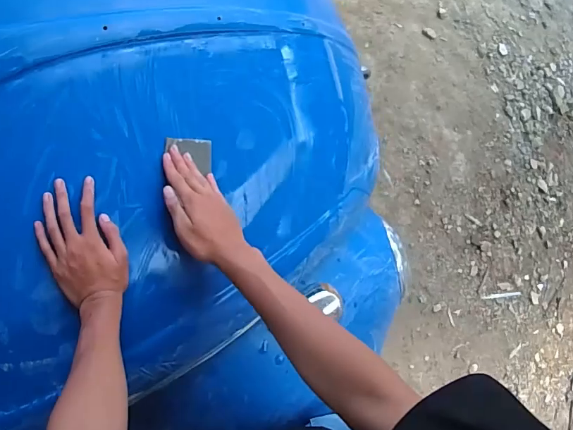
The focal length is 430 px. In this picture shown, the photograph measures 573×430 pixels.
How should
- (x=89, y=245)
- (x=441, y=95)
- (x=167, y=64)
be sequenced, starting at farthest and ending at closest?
1. (x=441, y=95)
2. (x=167, y=64)
3. (x=89, y=245)

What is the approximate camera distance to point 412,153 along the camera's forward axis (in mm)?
1624

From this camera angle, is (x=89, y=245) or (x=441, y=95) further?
(x=441, y=95)

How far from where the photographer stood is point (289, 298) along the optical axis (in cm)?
46.3

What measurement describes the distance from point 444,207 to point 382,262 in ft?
2.868

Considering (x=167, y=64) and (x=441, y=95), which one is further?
(x=441, y=95)

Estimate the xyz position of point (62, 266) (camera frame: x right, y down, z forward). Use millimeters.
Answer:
(-274, 63, 475)

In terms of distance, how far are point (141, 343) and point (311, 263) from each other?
1.054 ft

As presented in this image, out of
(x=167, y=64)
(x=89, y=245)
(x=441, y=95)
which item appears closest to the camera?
(x=89, y=245)

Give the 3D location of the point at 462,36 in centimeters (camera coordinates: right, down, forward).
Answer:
(77.1, -79.5, 169.6)

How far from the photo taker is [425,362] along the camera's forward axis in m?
1.549

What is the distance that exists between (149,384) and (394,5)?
169.0cm

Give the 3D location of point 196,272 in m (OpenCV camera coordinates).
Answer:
(-0.125, 0.079, 0.588)

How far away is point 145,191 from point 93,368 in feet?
0.844

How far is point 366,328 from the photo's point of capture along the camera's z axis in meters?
0.847

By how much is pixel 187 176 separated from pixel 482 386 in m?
0.427

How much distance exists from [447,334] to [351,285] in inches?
38.33

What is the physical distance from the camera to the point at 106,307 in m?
0.474

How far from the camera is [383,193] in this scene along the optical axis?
1.585 meters

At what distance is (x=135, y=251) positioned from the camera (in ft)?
1.771

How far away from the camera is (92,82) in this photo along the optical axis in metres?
0.527

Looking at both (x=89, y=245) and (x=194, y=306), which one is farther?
(x=194, y=306)

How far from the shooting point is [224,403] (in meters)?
0.702
